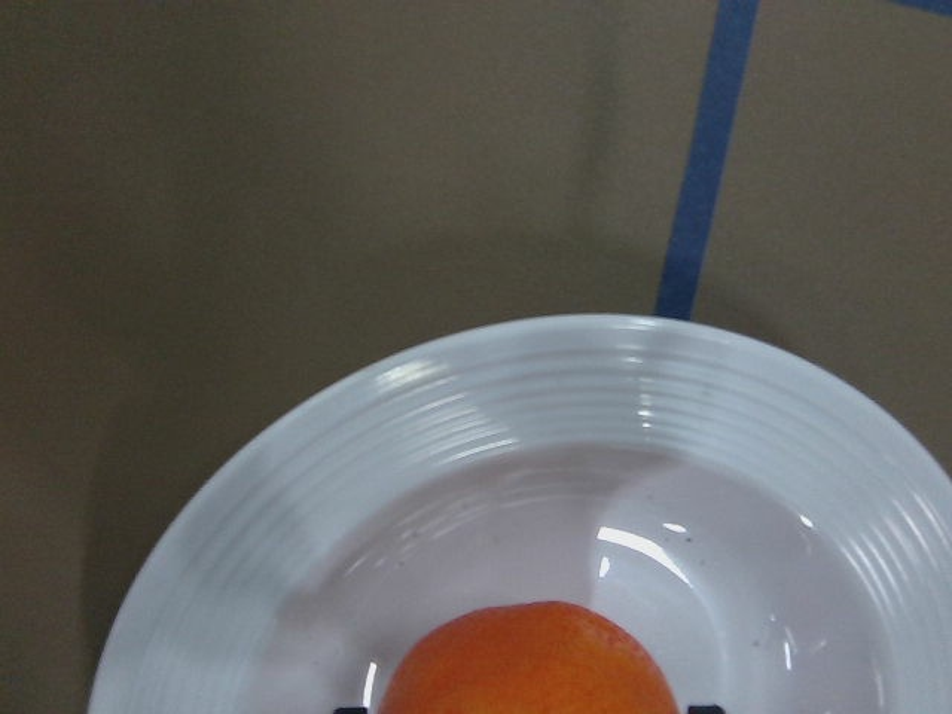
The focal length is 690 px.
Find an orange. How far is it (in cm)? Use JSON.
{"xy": [537, 658], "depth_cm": 13.7}
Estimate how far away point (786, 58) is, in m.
0.173
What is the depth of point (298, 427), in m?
0.151
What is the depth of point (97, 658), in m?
0.178
